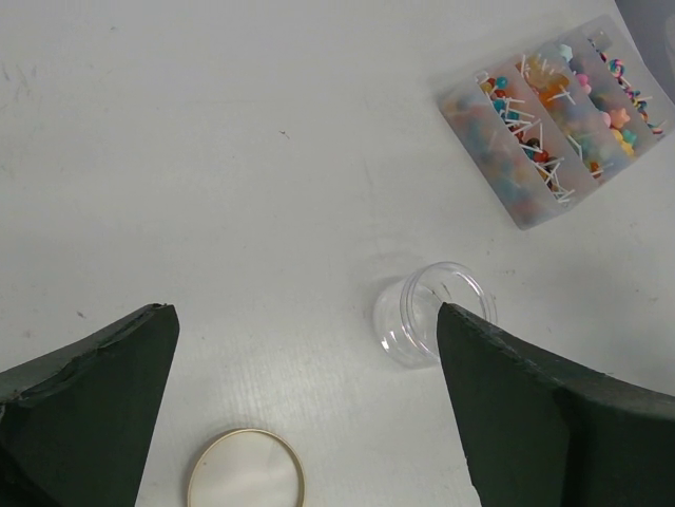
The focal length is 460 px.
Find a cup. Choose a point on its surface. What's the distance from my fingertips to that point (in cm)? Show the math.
Where the fingertips would meet: pixel (304, 315), depth ≈ 14.9 cm
Cup: pixel (441, 284), depth ≈ 40.0 cm
Forward = object depth − fingertip depth = 40.0 − 14.9 = 25.1 cm
Right of the fingertips ≈ 11.7 cm
Down from the fingertips ≈ 0.5 cm
Total distance = √(forward² + right² + down²) = √(25.1² + 11.7² + 0.5²) = 27.7 cm
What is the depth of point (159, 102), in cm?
40.8
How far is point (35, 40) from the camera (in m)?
0.388
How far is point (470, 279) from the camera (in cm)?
40.4
